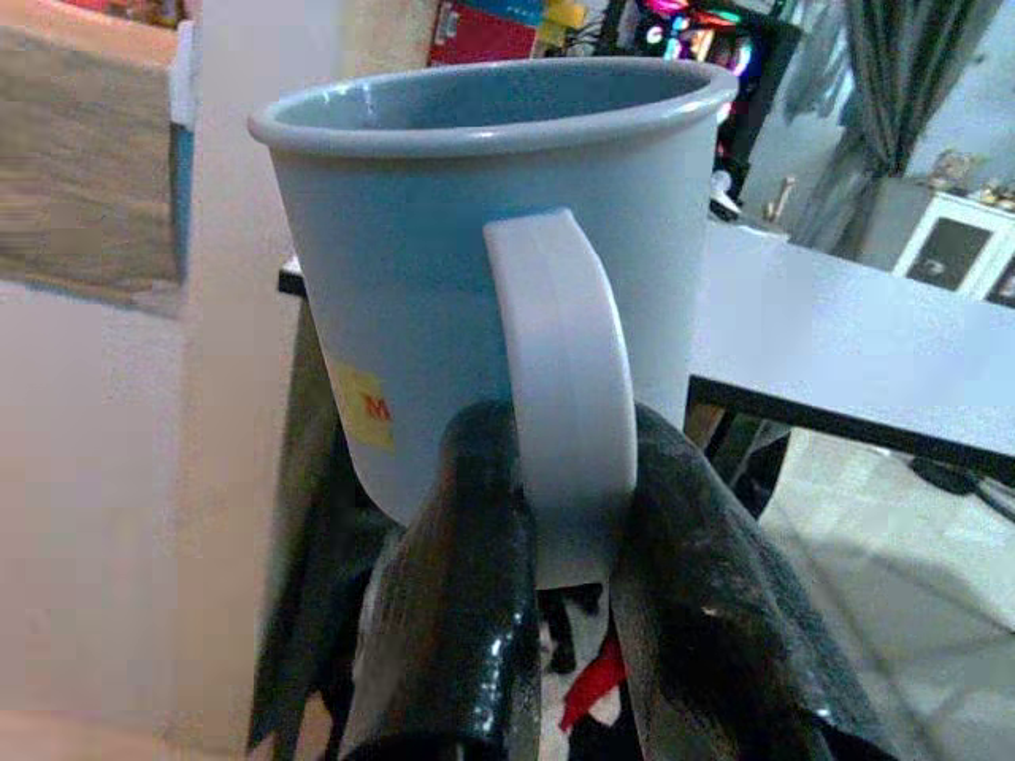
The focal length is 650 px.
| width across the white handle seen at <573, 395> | 0.013 meters. |
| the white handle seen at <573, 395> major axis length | 0.046 meters. |
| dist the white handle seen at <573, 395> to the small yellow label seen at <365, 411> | 0.062 meters. |
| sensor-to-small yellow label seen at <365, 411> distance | 0.121 meters. |
